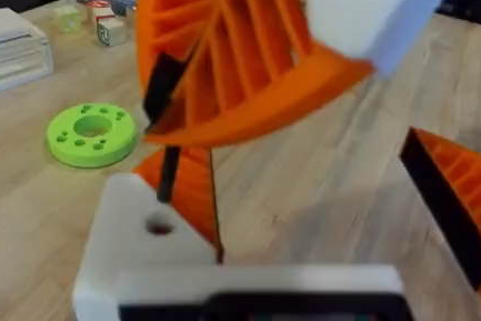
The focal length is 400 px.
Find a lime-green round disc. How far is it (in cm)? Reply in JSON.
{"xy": [91, 132], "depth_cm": 43.6}
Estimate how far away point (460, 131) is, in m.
0.51
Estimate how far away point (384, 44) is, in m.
0.10
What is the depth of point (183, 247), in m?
0.10
